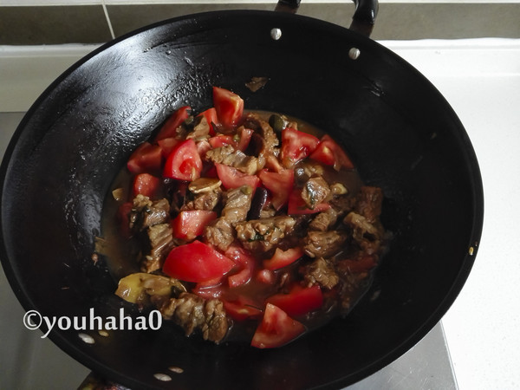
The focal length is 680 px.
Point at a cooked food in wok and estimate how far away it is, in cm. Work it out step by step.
Location: (242, 224)
Endpoints: (109, 198), (380, 253)
Apparent size = √((380 - 109)² + (253 - 198)²) = 277 px
Physical size ≈ 19.7 cm
Distance from the camera = focal length · physical size / apparent size = 680 · 19.7 / 277 = 48.4 cm
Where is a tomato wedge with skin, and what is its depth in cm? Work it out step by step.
Location: (196, 263)
Endpoints: (165, 262), (234, 263)
Apparent size = √((234 - 165)² + (263 - 262)²) = 69 px
Physical size ≈ 4.7 cm
Distance from the camera = focal length · physical size / apparent size = 680 · 4.7 / 69 = 46.3 cm
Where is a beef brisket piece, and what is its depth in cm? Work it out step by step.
Location: (198, 315)
Endpoints: (164, 303), (228, 327)
Apparent size = √((228 - 164)² + (327 - 303)²) = 68 px
Physical size ≈ 4.5 cm
Distance from the camera = focal length · physical size / apparent size = 680 · 4.5 / 68 = 45.0 cm
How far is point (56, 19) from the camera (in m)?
0.55
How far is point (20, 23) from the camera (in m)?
0.55
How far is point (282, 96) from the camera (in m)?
0.54
